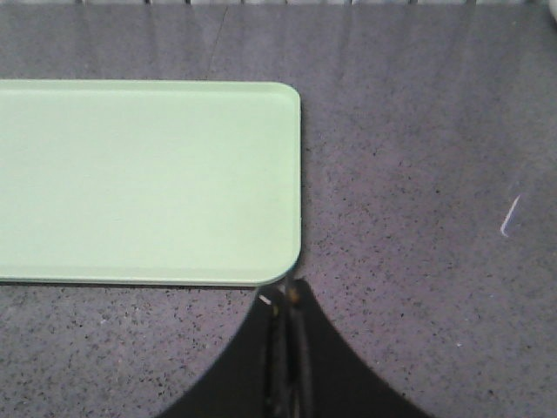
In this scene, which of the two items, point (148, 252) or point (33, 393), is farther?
point (148, 252)

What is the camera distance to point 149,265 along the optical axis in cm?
32.4

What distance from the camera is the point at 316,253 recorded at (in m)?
0.330

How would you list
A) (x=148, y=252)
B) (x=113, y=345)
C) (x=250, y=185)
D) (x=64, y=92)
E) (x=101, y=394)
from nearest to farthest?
1. (x=101, y=394)
2. (x=113, y=345)
3. (x=148, y=252)
4. (x=250, y=185)
5. (x=64, y=92)

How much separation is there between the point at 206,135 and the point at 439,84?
269mm

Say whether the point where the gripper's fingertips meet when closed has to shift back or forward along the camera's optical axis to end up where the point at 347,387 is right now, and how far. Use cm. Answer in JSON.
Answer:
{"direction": "back", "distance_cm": 4.9}

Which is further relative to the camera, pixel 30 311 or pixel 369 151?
pixel 369 151

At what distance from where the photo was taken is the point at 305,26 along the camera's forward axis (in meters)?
0.594

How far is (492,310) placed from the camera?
296 millimetres

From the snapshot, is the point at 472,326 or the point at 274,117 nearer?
the point at 472,326

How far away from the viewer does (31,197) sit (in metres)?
0.371

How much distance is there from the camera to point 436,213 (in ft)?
1.171

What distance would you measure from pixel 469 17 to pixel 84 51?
52.0 centimetres

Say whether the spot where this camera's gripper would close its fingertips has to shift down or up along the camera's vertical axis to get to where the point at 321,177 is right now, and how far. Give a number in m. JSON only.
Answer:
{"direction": "up", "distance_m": 0.052}

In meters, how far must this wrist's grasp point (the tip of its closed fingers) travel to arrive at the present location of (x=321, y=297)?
0.195

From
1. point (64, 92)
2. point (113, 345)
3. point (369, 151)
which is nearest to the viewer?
point (113, 345)

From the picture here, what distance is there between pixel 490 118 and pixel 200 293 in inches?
13.38

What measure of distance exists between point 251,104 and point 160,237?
0.633 ft

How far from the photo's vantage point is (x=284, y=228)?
1.132 ft

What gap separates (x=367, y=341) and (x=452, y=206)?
0.147 meters

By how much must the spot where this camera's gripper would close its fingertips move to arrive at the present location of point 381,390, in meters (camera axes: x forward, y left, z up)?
(-0.050, -0.013, 0.002)

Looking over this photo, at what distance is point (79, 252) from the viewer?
0.332 metres

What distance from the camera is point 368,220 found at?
0.353 meters

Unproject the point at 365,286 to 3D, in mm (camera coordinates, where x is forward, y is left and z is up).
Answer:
(310, -65, -63)

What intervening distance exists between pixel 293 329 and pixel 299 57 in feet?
1.611

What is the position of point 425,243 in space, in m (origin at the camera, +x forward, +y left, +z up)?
(0.336, -0.117, -0.035)

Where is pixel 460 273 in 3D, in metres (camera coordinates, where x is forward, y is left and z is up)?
(0.317, -0.136, -0.055)
